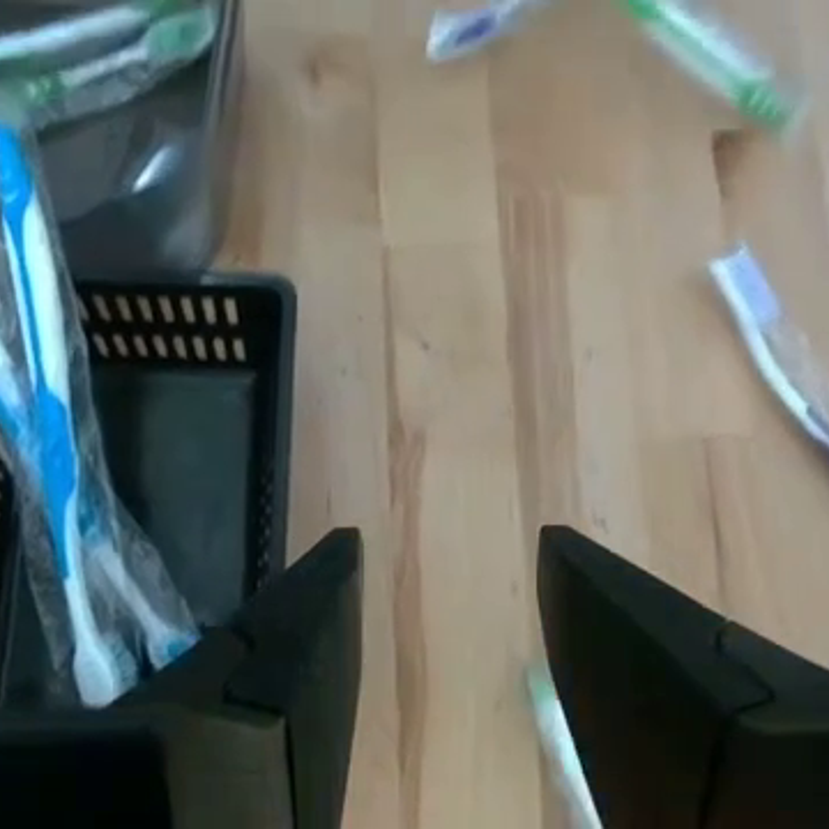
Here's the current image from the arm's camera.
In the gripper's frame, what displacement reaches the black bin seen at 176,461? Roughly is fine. left by 82 millimeters, then down by 48 millimeters, then forward by 147 millimeters
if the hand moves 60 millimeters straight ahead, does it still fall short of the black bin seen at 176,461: yes
